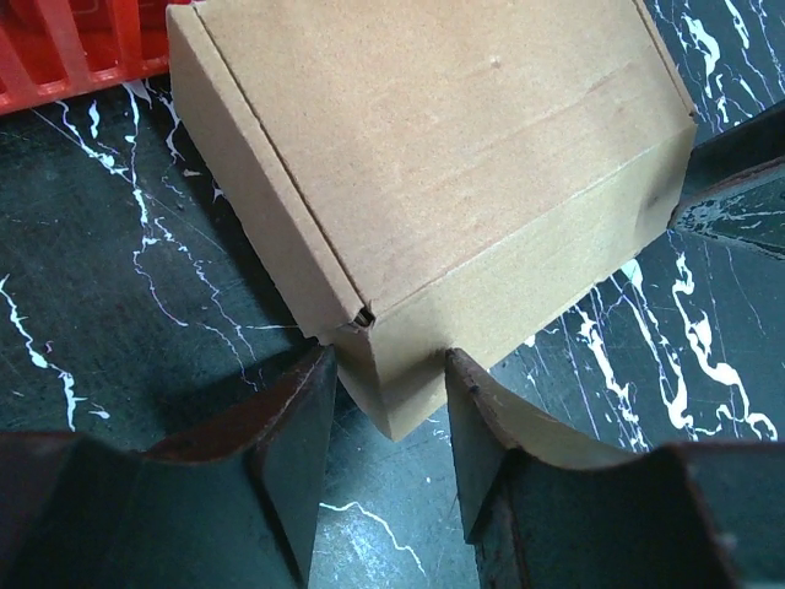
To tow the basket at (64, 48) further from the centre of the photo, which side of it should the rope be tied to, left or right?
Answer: left
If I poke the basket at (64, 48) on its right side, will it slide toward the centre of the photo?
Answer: no
